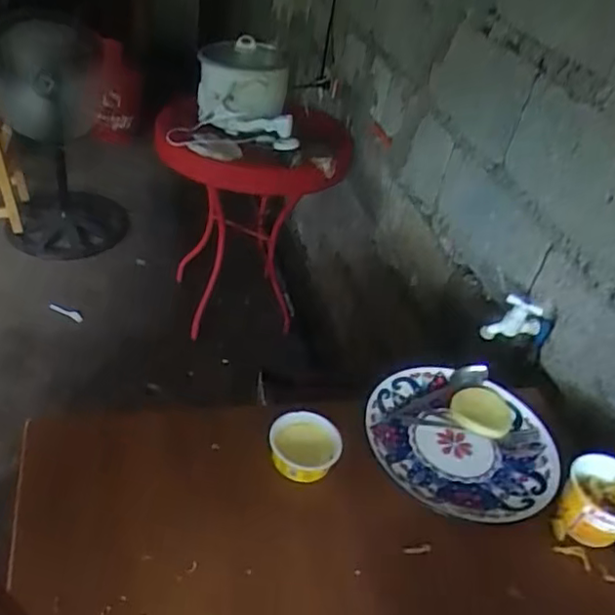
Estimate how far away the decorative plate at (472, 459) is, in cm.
89.3
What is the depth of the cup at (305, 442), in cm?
85.5
